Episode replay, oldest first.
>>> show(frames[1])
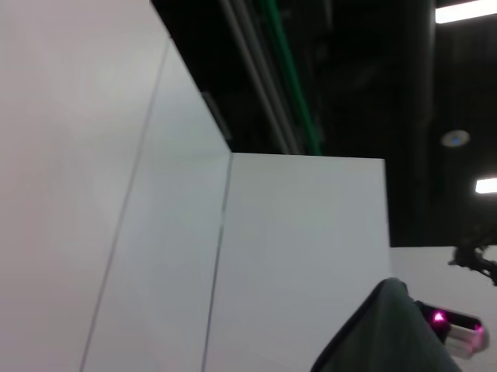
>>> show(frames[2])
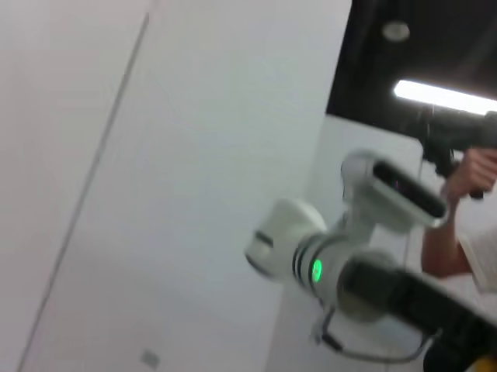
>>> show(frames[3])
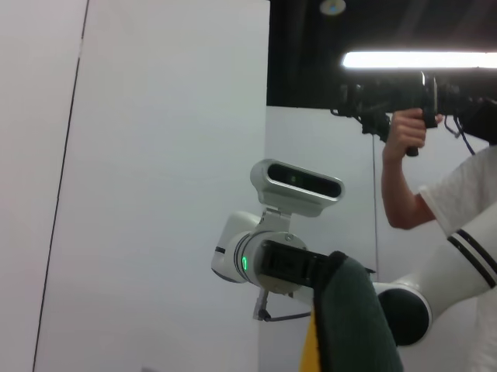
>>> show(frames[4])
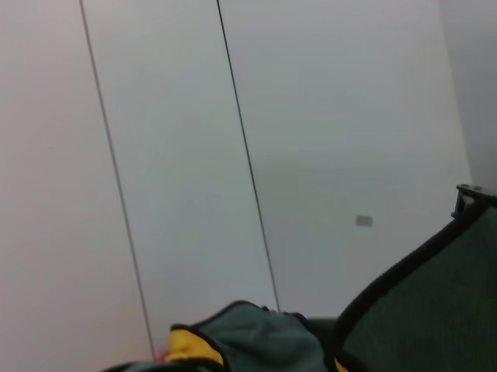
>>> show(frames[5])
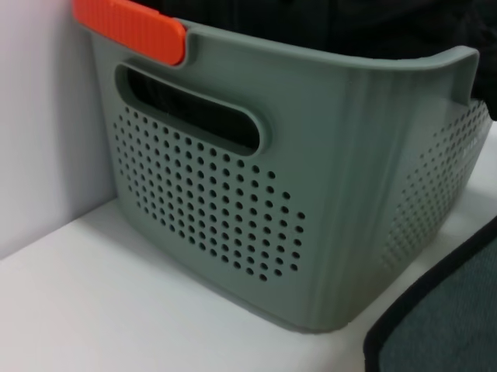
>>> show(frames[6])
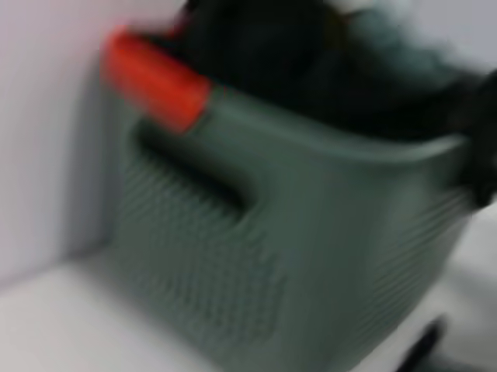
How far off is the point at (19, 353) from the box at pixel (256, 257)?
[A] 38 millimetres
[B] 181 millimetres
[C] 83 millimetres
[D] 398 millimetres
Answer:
[B] 181 millimetres
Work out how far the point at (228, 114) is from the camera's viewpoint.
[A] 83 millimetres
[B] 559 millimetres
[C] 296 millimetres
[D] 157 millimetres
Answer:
[C] 296 millimetres
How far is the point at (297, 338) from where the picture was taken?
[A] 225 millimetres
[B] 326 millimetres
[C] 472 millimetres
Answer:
[B] 326 millimetres
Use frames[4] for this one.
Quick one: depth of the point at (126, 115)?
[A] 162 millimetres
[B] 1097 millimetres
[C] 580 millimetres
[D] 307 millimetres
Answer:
[C] 580 millimetres
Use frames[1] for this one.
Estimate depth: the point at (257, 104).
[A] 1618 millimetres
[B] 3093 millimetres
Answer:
[B] 3093 millimetres
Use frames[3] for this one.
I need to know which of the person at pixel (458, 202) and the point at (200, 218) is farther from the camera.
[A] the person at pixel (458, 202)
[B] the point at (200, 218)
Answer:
[A] the person at pixel (458, 202)
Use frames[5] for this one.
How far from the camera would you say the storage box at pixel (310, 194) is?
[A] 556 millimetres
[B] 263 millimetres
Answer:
[B] 263 millimetres
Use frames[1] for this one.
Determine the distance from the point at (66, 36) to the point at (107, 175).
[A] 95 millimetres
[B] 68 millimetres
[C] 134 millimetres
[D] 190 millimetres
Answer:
[D] 190 millimetres
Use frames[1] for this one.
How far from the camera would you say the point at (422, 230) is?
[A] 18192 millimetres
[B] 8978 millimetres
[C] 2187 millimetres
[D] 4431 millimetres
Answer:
[D] 4431 millimetres
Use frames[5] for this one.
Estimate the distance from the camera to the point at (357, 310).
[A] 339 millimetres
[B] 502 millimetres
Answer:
[A] 339 millimetres
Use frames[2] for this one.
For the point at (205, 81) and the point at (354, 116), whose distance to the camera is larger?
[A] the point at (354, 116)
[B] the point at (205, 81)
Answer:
[A] the point at (354, 116)
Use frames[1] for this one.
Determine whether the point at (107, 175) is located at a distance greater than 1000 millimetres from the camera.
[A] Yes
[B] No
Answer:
[B] No
